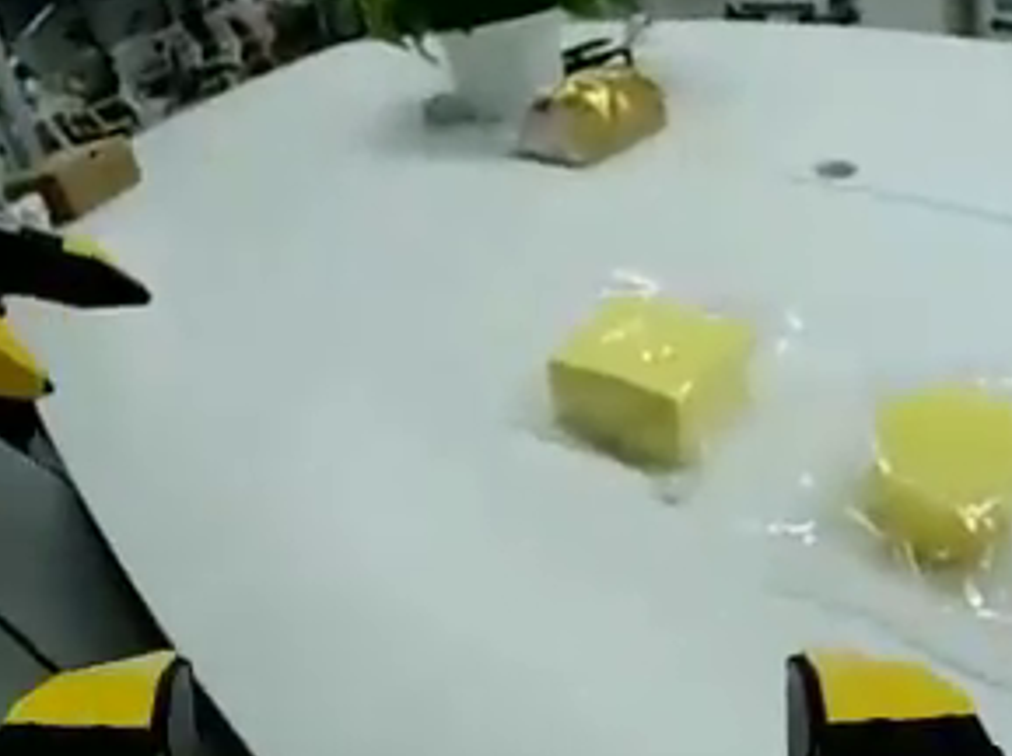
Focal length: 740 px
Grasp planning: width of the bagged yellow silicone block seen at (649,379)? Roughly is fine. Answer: Looks like 10 centimetres.
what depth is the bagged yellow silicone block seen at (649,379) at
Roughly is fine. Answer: The camera is 35 centimetres from the bagged yellow silicone block seen at (649,379).
